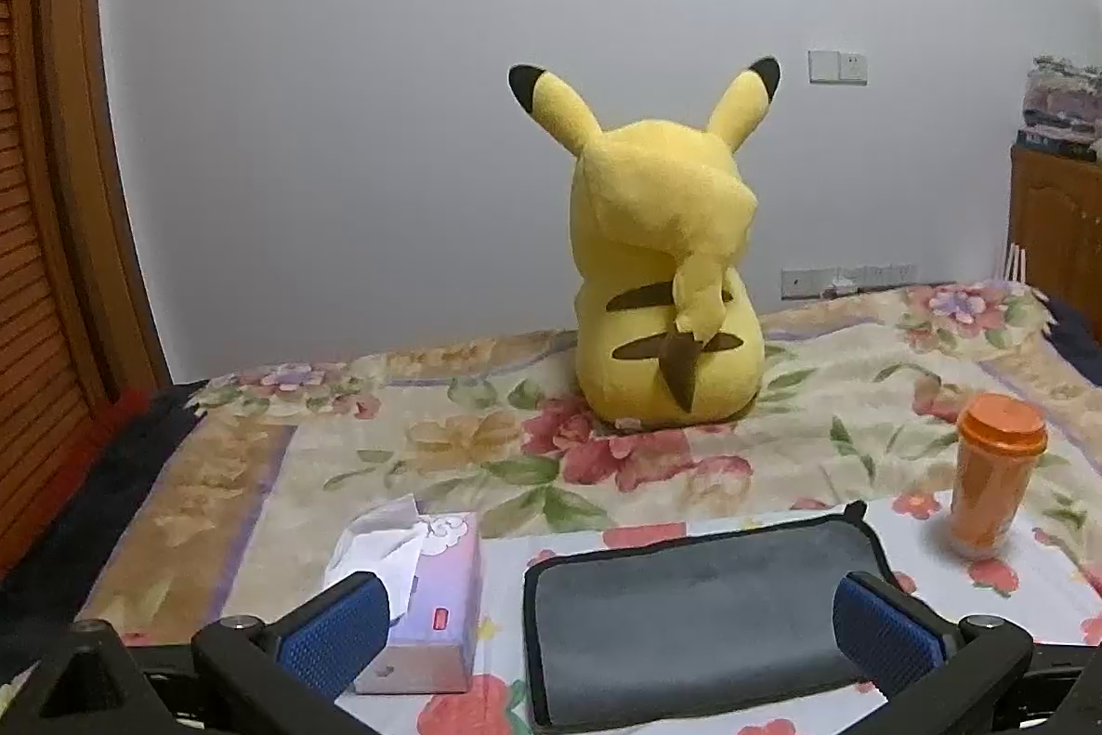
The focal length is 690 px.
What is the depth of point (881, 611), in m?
0.116
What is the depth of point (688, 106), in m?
1.620
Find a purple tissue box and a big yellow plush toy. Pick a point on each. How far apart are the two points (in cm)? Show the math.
Purple tissue box: pixel (431, 645), depth: about 44.0 cm
Big yellow plush toy: pixel (658, 201), depth: about 70.8 cm
Gap in the image plane: about 42.0 cm
Depth gap = 70.8 - 44.0 = 26.8 cm
Total distance = sqrt(gap in the image plane^2 + depth gap^2) = sqrt(42.0^2 + 26.8^2) = 49.8 cm
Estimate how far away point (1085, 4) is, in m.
1.478
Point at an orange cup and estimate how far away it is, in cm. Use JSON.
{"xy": [1004, 435], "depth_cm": 49.2}
